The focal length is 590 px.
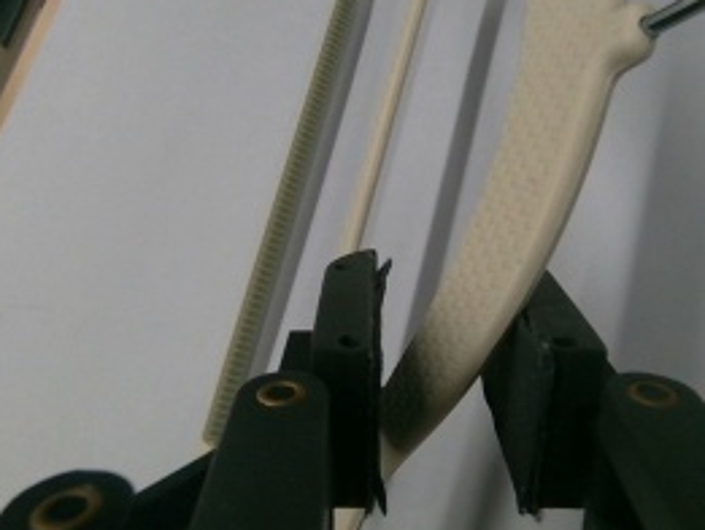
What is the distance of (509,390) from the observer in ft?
0.269

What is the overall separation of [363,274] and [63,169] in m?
0.247

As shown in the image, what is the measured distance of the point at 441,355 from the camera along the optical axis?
0.262ft

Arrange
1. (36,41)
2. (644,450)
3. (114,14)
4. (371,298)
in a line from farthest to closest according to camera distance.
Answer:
(36,41), (114,14), (371,298), (644,450)

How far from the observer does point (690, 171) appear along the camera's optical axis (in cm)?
12.0

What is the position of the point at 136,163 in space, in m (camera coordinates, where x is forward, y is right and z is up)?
(0.252, -0.092, 0.043)

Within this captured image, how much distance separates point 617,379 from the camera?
69 mm

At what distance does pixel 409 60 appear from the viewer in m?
0.178

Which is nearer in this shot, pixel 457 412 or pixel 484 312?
pixel 484 312

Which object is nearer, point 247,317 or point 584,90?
point 584,90

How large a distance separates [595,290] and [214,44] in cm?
19.2

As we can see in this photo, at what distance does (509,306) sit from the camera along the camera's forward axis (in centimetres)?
7.4

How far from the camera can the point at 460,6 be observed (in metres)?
0.173

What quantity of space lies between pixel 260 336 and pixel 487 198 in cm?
11.5

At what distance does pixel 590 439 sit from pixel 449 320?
0.90 inches

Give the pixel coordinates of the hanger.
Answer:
(555, 147)

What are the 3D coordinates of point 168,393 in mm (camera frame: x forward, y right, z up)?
(192, -59, -42)

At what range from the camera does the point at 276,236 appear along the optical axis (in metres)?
0.185
